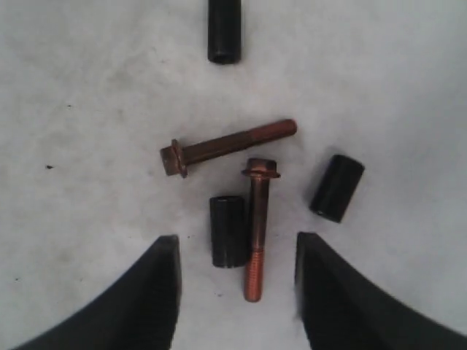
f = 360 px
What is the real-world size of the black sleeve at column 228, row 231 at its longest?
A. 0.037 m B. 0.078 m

A

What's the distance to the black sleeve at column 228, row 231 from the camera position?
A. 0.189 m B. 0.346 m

A

